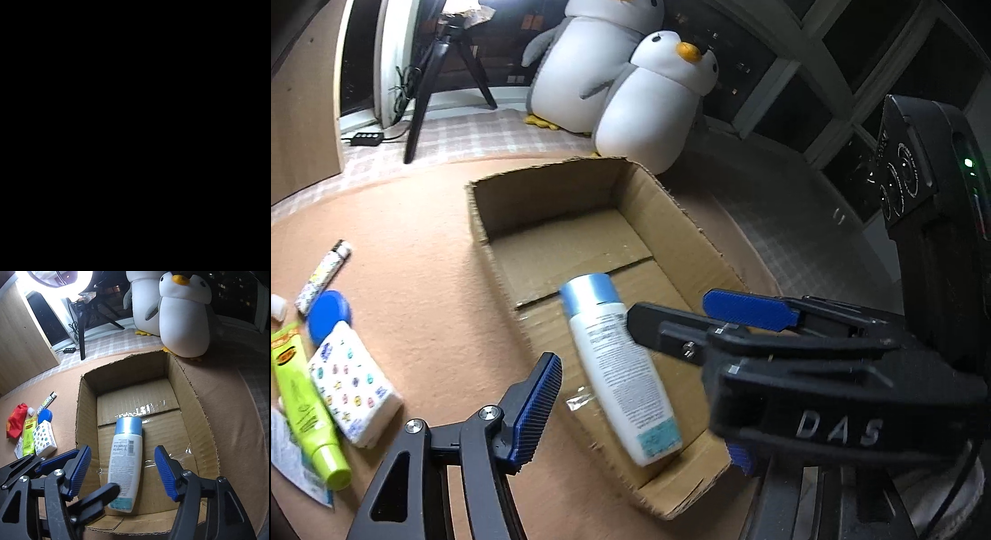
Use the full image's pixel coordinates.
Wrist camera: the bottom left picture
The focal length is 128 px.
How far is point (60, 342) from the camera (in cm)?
46.9
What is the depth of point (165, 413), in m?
0.21
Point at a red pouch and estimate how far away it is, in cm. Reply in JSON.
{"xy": [16, 420], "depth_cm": 29.9}
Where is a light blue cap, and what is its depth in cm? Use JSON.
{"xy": [128, 425], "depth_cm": 19.0}
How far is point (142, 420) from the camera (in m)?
0.22
